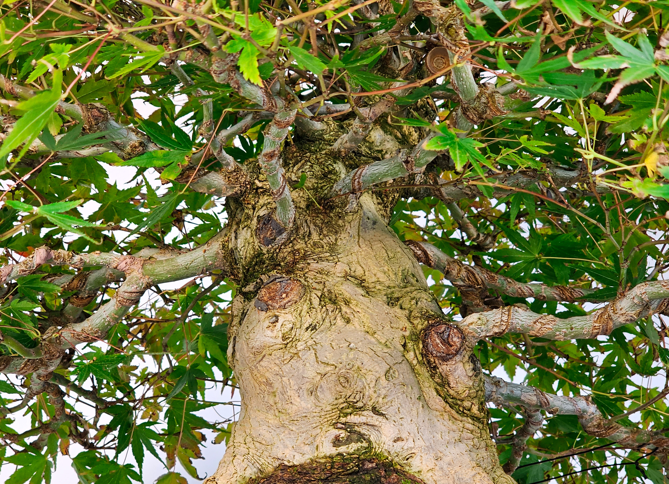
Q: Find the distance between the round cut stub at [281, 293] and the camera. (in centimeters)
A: 44.9 centimeters.
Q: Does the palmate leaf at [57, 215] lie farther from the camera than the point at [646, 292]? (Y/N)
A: N.
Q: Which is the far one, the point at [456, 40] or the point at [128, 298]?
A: The point at [128, 298].
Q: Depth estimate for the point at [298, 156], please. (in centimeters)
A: 51.4 centimeters.
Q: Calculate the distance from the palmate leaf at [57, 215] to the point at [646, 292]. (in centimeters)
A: 28.4 centimeters.
